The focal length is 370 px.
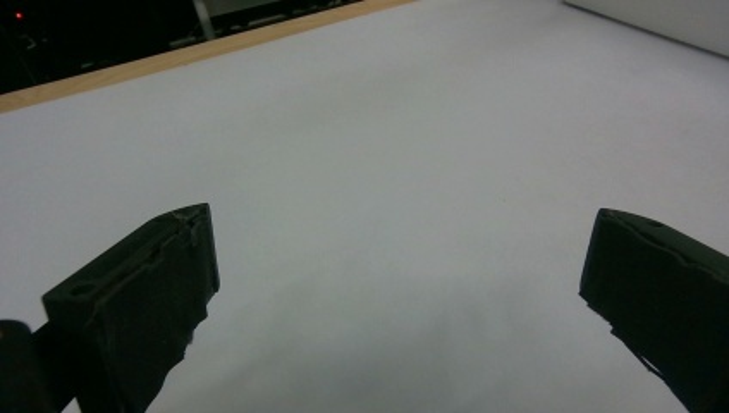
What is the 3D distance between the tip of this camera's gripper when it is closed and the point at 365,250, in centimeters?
8.1

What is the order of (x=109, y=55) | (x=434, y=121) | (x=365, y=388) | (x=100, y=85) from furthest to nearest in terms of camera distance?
(x=109, y=55), (x=100, y=85), (x=434, y=121), (x=365, y=388)

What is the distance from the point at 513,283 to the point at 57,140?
32.9cm

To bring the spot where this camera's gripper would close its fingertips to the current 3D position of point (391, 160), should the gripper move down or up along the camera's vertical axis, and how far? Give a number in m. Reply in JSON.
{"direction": "up", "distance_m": 0.037}

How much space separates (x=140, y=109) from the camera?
0.303m

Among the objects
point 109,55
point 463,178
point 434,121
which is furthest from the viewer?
point 109,55

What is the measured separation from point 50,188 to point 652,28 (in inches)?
19.71

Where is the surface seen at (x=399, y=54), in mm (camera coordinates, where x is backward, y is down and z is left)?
(-344, -141, -32)

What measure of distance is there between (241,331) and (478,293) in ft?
0.356

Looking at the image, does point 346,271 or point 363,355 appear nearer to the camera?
point 363,355

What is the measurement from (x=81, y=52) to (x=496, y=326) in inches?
78.63

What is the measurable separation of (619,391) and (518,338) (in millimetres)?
39

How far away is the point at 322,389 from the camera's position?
147 millimetres

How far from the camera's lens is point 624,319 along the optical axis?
8.0 centimetres

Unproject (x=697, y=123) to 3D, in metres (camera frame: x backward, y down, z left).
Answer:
(-0.250, -0.057, -0.224)

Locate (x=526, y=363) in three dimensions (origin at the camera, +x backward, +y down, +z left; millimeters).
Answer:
(-149, 63, -65)

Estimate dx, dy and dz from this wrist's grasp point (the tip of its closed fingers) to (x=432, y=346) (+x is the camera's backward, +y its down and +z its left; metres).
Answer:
(-0.043, 0.051, -0.019)

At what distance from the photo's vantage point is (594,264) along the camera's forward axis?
3.41 inches

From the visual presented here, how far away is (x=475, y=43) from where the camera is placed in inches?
13.83

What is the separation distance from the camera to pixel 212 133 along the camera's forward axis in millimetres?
273

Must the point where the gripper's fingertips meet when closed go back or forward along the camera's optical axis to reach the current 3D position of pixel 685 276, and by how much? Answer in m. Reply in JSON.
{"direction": "back", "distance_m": 0.047}

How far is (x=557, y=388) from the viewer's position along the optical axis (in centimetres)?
14.2

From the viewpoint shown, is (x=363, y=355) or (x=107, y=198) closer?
(x=363, y=355)

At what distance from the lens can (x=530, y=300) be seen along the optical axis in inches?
6.62

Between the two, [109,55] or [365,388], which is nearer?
[365,388]

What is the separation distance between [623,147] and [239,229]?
0.242 m

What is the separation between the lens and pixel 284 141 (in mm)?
261
